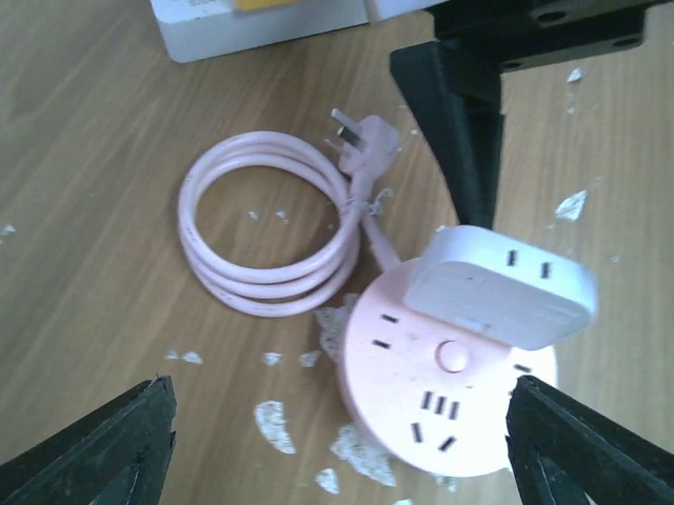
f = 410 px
[request] Swinging the camera left or right would put the socket farther from the centre of view. Which is it?
[reply] Left
[request] From the camera's view, to sweep the socket away from the gripper, do you sweep to the right?
[reply] Yes
[request] If paint floods the photo upward from the bottom, does the white plug stay clear of it longer than the socket?
[reply] Yes
